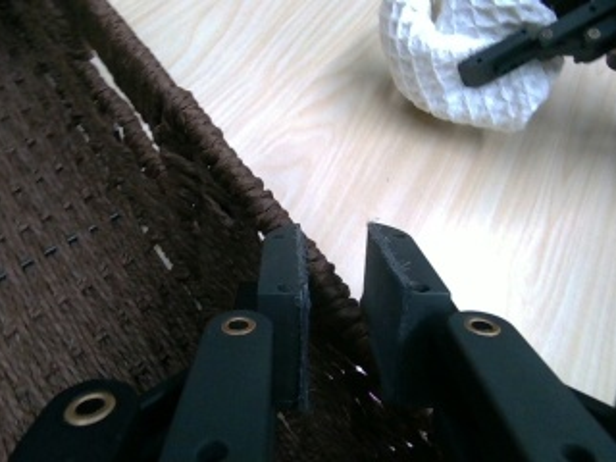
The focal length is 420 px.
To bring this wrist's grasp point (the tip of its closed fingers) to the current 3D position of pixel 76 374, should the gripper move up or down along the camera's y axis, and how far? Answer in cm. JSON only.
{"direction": "down", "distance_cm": 5.6}

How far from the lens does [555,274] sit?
0.274m

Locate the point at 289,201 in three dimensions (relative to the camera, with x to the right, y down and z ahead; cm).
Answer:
(-1.2, -1.9, 26.3)

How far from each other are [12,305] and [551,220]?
1.072 feet

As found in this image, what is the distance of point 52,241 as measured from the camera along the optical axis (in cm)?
20.6

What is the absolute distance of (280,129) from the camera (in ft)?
0.949

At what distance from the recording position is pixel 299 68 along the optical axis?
0.322 m

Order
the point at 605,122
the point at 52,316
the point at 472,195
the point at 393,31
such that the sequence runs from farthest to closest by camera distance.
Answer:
the point at 605,122 > the point at 472,195 > the point at 393,31 > the point at 52,316

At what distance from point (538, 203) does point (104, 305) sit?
0.939ft

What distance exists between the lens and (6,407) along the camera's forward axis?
17.0cm

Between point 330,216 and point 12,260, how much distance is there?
171mm

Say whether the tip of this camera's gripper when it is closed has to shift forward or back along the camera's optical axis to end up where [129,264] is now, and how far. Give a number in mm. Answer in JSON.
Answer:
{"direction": "forward", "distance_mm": 94}

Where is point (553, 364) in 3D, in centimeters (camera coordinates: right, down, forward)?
(14.2, 7.8, 24.3)

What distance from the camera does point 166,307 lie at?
20.1 cm

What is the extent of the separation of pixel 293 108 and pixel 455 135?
12.4cm

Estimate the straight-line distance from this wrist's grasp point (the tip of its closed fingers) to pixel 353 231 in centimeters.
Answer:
14.8

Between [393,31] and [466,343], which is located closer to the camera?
[466,343]

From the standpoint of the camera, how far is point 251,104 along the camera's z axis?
0.295 meters

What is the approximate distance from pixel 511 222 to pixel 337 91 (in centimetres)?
15.6

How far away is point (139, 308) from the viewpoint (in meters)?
0.198

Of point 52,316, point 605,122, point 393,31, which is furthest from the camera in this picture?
point 605,122

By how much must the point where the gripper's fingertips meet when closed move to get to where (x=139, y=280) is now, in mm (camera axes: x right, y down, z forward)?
(-90, 17, 91)

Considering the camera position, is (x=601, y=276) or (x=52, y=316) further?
(x=601, y=276)

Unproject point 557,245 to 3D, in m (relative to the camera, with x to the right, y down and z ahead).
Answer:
(0.169, 0.010, 0.285)

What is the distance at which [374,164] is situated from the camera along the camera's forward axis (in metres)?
0.289

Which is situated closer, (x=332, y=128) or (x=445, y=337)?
(x=445, y=337)

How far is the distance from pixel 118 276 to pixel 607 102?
418mm
